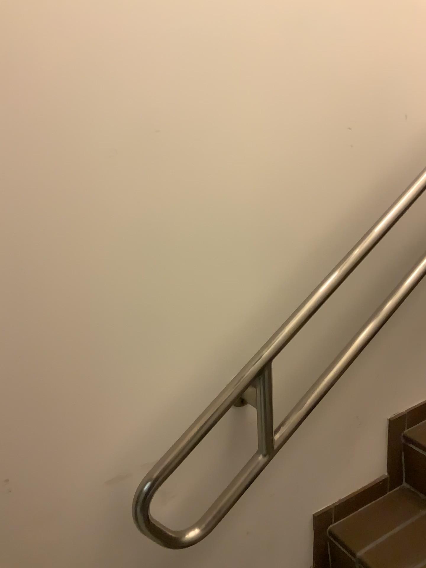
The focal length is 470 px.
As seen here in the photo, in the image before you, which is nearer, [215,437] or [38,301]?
[38,301]

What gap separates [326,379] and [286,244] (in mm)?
305

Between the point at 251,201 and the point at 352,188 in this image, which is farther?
the point at 352,188

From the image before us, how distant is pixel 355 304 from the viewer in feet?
3.79

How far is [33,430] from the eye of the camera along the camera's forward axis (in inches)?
32.0

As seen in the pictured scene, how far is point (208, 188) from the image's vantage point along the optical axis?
0.89 m

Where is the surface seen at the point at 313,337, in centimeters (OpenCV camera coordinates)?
(23, 14, 110)

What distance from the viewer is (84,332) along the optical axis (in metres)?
0.82

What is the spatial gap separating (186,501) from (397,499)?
0.66 metres

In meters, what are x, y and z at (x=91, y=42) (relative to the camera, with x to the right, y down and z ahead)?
(-0.19, -0.36, 0.73)

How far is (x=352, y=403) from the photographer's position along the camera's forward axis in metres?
1.23

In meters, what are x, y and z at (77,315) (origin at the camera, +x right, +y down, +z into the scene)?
(-0.23, 0.06, 0.81)

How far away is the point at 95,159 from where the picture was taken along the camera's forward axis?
2.53 ft

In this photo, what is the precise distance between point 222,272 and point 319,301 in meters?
0.28

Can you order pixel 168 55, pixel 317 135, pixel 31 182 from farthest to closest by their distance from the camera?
pixel 317 135 > pixel 168 55 > pixel 31 182

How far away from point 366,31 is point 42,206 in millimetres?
763

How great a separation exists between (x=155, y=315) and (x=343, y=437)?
0.66 meters

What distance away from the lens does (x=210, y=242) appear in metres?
0.92

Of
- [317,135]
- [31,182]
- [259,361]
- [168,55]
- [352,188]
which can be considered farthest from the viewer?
[352,188]

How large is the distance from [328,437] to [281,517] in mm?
227

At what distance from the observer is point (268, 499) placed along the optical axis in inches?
44.9

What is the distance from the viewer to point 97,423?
2.85ft

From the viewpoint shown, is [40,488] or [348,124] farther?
[348,124]
